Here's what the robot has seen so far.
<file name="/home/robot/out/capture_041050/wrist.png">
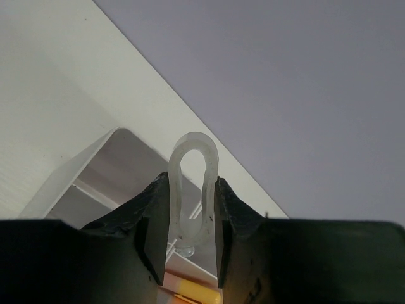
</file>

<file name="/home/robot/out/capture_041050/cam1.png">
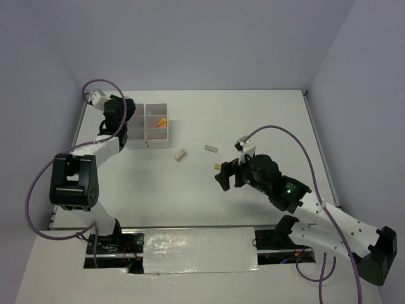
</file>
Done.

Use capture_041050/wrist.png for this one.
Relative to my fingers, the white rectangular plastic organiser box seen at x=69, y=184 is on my left.
